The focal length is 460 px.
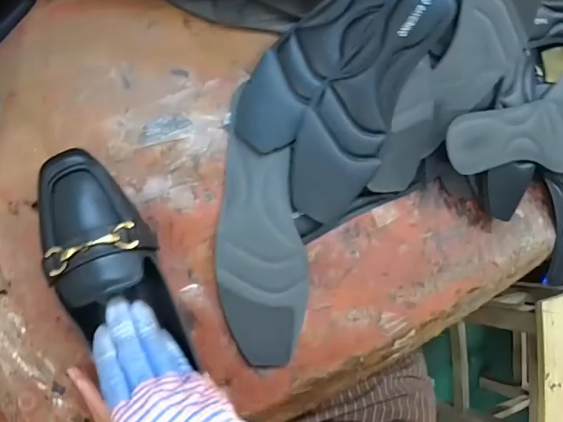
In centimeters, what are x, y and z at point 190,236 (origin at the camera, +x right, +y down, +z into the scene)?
(-7.5, 2.1, 37.3)

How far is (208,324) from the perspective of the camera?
367mm

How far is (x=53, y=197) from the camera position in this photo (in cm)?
31.2

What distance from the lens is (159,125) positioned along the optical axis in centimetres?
38.2

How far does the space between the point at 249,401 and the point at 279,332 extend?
66 mm

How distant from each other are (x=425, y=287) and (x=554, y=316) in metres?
0.463

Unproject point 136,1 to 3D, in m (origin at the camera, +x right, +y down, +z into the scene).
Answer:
(-0.128, -0.205, 0.386)

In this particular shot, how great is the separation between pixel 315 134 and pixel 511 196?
8.24 inches

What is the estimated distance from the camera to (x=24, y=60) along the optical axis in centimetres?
35.7

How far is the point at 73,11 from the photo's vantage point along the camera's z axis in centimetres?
37.1

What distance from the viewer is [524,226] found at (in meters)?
0.457

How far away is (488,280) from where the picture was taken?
43.6 centimetres

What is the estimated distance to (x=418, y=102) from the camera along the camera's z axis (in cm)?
38.6

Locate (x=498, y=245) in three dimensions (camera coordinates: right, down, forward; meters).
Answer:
(0.228, 0.026, 0.442)

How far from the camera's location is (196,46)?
1.293 feet
